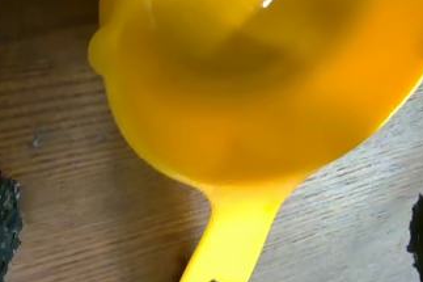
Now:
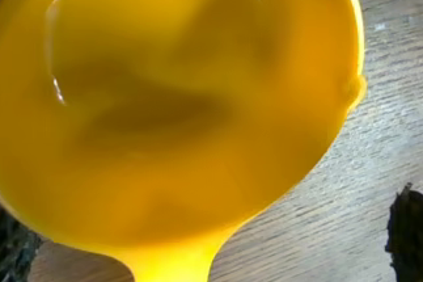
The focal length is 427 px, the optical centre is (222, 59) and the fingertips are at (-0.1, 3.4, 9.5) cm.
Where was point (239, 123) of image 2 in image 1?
[309, 80]
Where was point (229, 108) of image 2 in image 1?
[302, 61]
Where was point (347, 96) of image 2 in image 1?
out of view
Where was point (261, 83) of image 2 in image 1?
[337, 38]
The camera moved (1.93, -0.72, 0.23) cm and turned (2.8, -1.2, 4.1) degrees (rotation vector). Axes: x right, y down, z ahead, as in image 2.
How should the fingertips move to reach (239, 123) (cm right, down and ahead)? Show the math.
In image 1: (309, 80)
Lens distortion: small
With the camera's turn undone = (309, 80) rotated by (-2.8, 1.2, -4.1) degrees = (321, 94)
Disparity in x = 321 - 239 = 82 px
Pixels from centre = 321 - 222 = 99 px
Depth = (focal length · move right - pixels from centre · move ahead) / disparity = (427 · 1.93 - 99 · 0.23) / 82 = (824.11 - 22.77) / 82 = 801.34 / 82 = 9.8 cm
Right of the camera = (x - centre x) · depth / focal length = (239 - 222) · 9.8 / 427 = 0.4 cm
Down from the camera = (y - centre y) · depth / focal length = (123 - 59) · 9.8 / 427 = 1.5 cm
Offset = (right, down, depth) - fingertips = (0.4, 1.5, 9.8) - (-0.1, 3.4, 9.5) = (0.5, -1.9, 0.3) cm
Between the fingers? maybe
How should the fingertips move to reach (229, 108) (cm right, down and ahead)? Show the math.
In image 1: (302, 61)
Lens distortion: small
With the camera's turn undone = (302, 61) rotated by (-2.8, 1.2, -4.1) degrees = (312, 76)
Disparity in x = 312 - 229 = 83 px
Pixels from centre = 312 - 222 = 90 px
Depth = (focal length · move right - pixels from centre · move ahead) / disparity = (427 · 1.93 - 90 · 0.23) / 83 = (824.11 - 20.7) / 83 = 803.41 / 83 = 9.7 cm
Right of the camera = (x - centre x) · depth / focal length = (229 - 222) · 9.7 / 427 = 0.2 cm
Down from the camera = (y - centre y) · depth / focal length = (108 - 59) · 9.7 / 427 = 1.1 cm
Offset = (right, down, depth) - fingertips = (0.2, 1.1, 9.7) - (-0.1, 3.4, 9.5) = (0.3, -2.3, 0.2) cm
Between the fingers? no
